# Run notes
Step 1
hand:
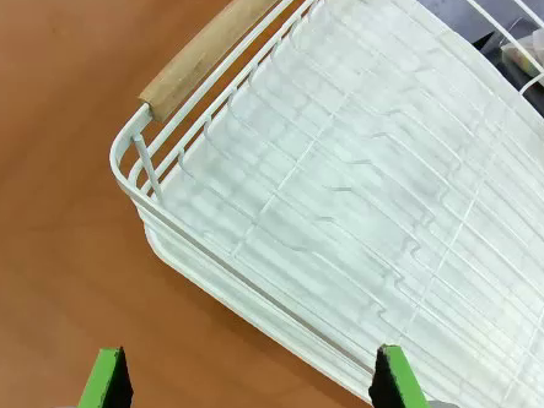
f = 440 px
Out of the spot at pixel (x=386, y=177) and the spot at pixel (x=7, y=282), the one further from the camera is the spot at pixel (x=386, y=177).
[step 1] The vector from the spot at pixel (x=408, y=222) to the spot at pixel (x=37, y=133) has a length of 273 millimetres.
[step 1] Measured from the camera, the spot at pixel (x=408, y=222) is 308 millimetres away.
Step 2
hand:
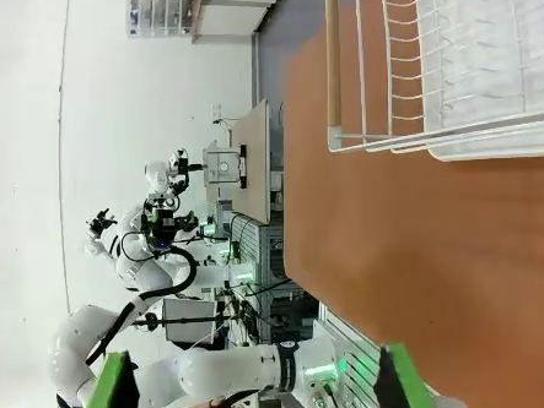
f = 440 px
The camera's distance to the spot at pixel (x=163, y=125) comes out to 3863 millimetres.
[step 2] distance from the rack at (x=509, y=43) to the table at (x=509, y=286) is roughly 247 millimetres
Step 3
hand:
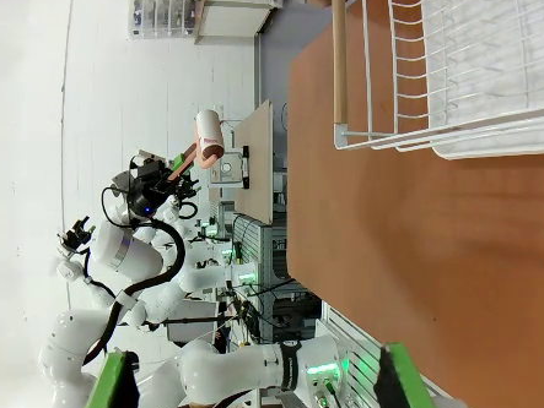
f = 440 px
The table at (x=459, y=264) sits 503 millimetres from the camera.
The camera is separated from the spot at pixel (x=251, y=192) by 2528 millimetres.
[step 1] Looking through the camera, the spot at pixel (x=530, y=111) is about 349 millimetres away.
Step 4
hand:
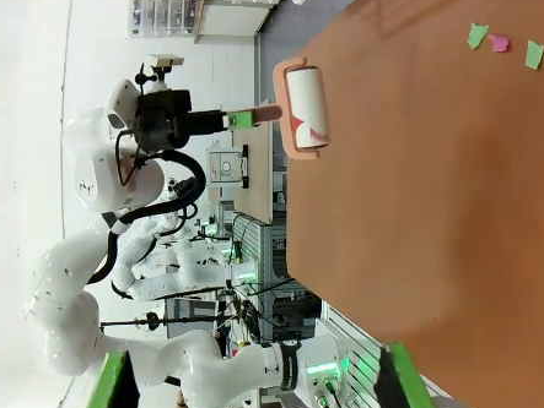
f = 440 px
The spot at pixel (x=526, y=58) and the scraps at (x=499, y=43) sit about 42 millimetres from each other.
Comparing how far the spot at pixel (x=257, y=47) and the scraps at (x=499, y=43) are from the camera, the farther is the spot at pixel (x=257, y=47).
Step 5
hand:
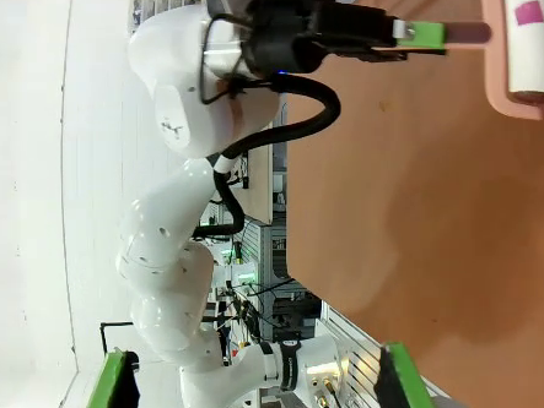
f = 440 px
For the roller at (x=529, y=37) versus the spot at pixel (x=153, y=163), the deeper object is the spot at pixel (x=153, y=163).
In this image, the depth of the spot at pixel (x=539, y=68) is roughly 288 millimetres.
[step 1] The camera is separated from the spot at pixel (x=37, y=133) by 286 millimetres.
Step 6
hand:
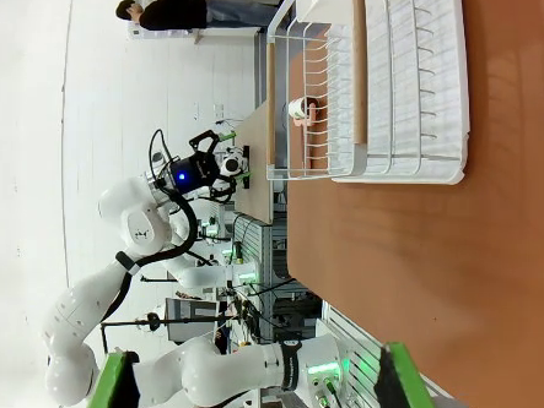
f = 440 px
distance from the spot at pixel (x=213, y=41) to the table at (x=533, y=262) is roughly 3966 millimetres
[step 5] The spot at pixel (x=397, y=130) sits 684 millimetres from the camera.
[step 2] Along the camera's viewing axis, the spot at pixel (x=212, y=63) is 3993 millimetres out.
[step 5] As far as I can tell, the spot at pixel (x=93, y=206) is 3678 millimetres from the camera.
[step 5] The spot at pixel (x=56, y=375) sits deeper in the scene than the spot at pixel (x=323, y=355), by 2598 millimetres.
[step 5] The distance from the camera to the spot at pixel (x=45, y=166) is 3536 millimetres.
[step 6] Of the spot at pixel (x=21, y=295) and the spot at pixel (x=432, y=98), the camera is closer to the spot at pixel (x=432, y=98).
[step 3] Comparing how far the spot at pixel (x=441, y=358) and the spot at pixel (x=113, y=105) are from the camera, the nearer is the spot at pixel (x=441, y=358).
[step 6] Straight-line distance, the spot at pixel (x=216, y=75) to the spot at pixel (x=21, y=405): 3575 millimetres.
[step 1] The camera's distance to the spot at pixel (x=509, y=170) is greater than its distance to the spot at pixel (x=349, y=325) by 53 millimetres.
